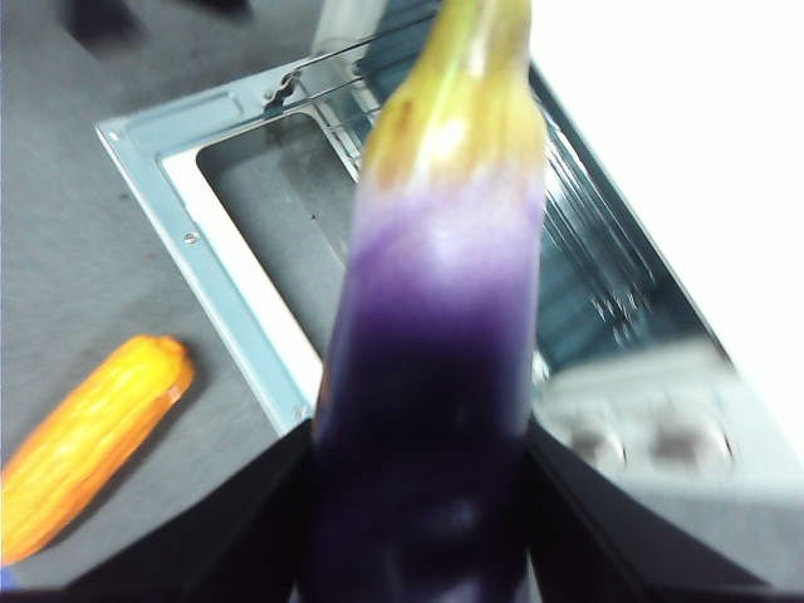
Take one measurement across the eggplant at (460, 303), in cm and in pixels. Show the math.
Real span ≈ 3.3 cm
Edges: (341, 297), (537, 308)
Span in the image = √((537 - 341)² + (308 - 297)²) = 196 px
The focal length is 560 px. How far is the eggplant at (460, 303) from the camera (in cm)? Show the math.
Distance = focal length × real span / span in the image = 560 × 3.3 / 196 = 9.4 cm
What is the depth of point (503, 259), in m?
0.090
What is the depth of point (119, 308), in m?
0.352
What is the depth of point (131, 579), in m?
0.068
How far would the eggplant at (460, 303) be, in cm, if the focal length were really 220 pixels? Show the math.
Distance = focal length × real span / span in the image = 220 × 3.3 / 196 = 3.7 cm
